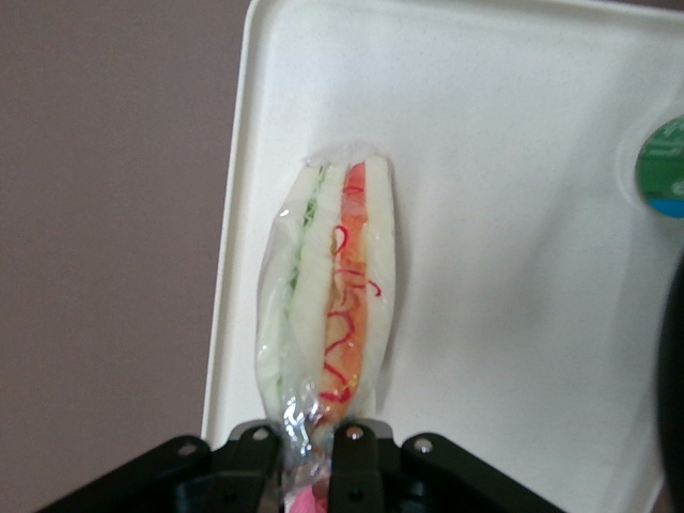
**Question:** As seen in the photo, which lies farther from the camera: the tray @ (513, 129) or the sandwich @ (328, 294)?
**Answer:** tray

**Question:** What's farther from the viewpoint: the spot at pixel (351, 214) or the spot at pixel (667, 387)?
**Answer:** spot at pixel (667, 387)

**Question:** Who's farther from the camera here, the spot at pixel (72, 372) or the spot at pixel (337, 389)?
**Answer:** spot at pixel (72, 372)

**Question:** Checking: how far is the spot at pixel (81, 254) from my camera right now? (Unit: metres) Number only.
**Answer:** 0.252

